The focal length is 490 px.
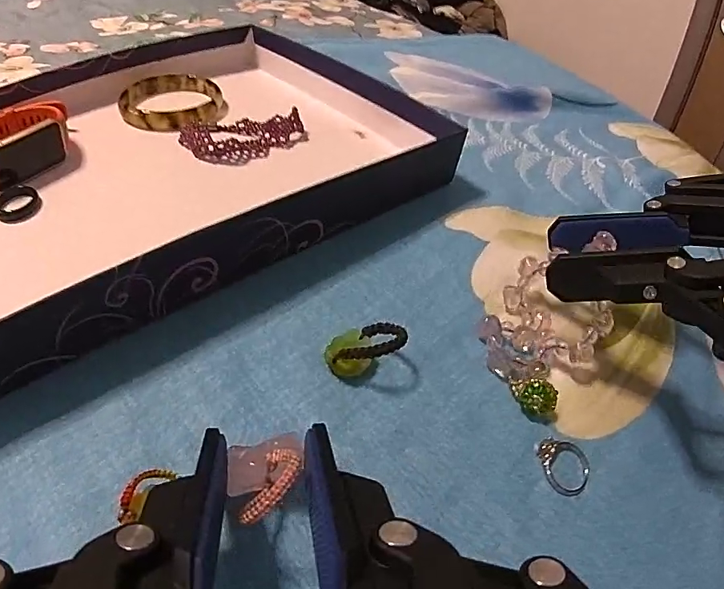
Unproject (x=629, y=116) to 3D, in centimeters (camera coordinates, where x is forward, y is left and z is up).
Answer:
(43.8, -28.9, 18.3)

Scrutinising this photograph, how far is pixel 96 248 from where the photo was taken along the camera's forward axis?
0.174 meters

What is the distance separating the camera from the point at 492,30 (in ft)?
4.956

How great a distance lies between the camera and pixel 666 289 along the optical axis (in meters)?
0.143

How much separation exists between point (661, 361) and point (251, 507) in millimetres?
188

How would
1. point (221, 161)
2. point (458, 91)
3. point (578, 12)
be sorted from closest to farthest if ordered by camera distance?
1. point (221, 161)
2. point (458, 91)
3. point (578, 12)

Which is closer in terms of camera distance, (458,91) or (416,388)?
(416,388)

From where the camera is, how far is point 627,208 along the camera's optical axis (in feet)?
0.928

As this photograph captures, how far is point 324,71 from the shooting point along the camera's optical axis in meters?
0.285

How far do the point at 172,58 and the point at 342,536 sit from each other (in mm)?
302

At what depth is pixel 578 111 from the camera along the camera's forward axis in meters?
0.398

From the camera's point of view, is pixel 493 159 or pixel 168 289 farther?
pixel 493 159

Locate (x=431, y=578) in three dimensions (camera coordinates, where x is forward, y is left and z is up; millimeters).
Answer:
(69, -13, -44)

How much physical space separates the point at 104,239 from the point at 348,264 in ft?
0.326

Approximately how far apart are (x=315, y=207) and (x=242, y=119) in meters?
0.115

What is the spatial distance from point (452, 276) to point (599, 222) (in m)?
0.066

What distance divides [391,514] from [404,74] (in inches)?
13.48

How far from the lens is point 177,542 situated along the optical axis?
7.4 centimetres

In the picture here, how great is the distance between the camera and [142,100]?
26.5 cm

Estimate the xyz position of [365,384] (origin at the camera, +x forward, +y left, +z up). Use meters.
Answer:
(0.158, -0.002, -0.029)

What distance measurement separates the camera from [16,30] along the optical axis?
58.9 cm

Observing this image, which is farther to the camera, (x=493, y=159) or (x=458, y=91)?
(x=458, y=91)

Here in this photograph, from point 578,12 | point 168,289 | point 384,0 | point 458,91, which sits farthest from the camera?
point 384,0
